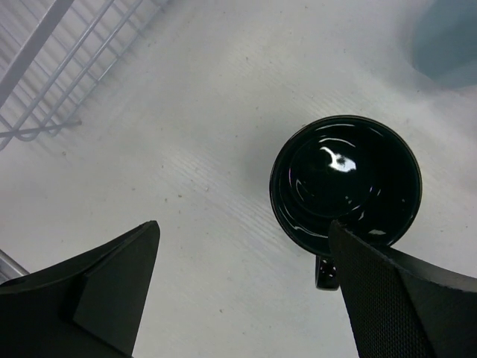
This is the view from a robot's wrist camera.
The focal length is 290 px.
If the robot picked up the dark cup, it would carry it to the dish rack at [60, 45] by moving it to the left in the frame.
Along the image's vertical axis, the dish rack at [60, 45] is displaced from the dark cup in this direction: up.
